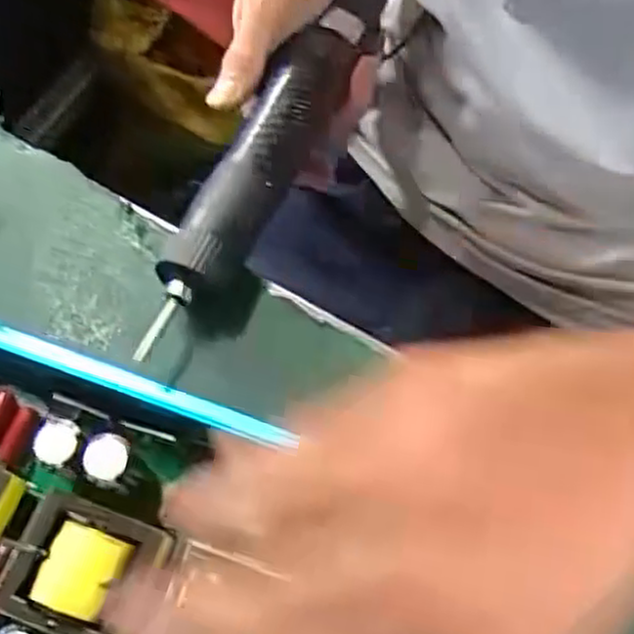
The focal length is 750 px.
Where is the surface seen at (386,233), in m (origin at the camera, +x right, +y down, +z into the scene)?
(0.045, -0.053, 0.479)

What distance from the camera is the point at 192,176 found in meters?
1.21

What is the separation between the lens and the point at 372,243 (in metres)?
0.48

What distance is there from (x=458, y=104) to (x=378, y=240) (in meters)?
0.10

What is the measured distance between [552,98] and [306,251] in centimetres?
16.6

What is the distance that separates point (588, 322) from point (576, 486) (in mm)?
272

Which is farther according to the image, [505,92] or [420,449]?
[505,92]

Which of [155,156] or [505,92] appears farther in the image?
[155,156]

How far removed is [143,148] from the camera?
1144 millimetres

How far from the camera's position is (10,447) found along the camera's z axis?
291mm

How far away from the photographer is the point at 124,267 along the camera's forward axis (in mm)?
358

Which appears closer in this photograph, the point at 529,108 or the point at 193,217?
the point at 193,217

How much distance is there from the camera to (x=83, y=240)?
1.188 feet

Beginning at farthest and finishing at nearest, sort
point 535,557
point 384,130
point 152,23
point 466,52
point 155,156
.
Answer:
point 155,156
point 152,23
point 384,130
point 466,52
point 535,557

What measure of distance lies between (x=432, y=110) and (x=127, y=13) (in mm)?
707

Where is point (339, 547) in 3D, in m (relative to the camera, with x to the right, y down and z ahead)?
(0.006, 0.057, 0.184)

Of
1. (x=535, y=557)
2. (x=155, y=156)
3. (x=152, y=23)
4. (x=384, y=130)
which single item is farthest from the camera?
(x=155, y=156)

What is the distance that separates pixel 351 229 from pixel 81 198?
0.17 m

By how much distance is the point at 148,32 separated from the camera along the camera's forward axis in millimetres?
1034

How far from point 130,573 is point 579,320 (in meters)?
0.30

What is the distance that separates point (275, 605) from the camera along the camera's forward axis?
0.18m

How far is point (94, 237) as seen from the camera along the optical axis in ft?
1.19

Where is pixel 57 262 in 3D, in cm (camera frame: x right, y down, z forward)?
(-12.4, -2.6, 35.9)
